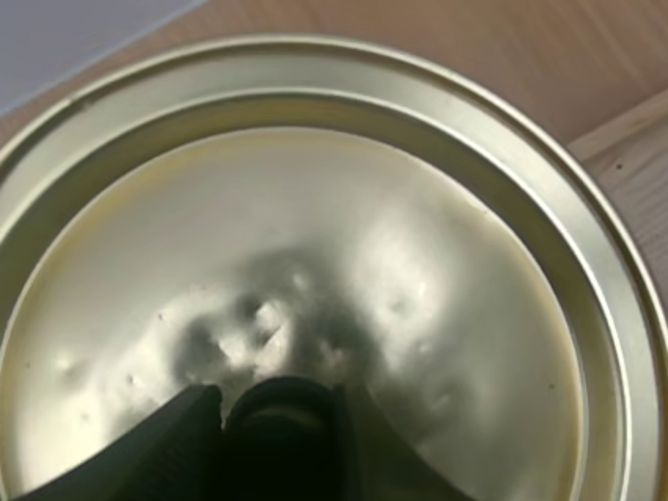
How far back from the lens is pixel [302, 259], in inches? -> About 5.9 inches.
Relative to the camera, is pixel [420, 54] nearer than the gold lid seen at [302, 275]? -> No.
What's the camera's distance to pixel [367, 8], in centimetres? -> About 27.4 centimetres.
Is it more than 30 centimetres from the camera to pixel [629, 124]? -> No.
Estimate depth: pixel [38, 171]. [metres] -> About 0.144 metres.
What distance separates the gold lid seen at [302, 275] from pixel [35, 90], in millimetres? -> About 199 millimetres.
